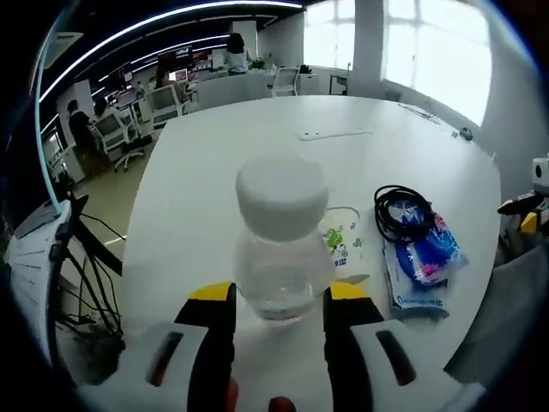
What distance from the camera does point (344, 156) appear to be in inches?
16.00

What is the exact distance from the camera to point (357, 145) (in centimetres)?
45.7

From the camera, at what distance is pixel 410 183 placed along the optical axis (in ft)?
1.11

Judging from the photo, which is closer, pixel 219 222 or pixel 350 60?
pixel 219 222

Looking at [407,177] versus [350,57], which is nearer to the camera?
[407,177]

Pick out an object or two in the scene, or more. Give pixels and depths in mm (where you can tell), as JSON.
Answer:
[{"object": "white table", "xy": [258, 137], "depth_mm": 484}, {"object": "bottle", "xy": [280, 240]}, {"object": "paper cup", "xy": [345, 245]}, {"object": "blue packet", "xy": [425, 262], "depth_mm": 179}, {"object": "black cable", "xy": [403, 215]}]

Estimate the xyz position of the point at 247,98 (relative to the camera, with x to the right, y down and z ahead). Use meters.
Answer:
(-0.198, -0.649, 0.958)

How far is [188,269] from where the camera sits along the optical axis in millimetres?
209

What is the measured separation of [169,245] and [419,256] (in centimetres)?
36.5

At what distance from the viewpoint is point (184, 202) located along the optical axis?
0.989ft

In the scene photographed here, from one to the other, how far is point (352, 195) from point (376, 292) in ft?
0.59

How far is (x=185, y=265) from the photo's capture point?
0.697ft

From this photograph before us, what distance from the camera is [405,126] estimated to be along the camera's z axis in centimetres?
66.5

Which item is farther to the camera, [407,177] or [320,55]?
[320,55]

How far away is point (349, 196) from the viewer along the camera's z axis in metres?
0.30

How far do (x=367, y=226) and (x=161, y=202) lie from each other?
0.37 meters

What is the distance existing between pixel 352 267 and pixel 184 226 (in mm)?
250

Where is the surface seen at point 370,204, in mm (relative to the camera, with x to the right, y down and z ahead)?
(158, 0, 291)
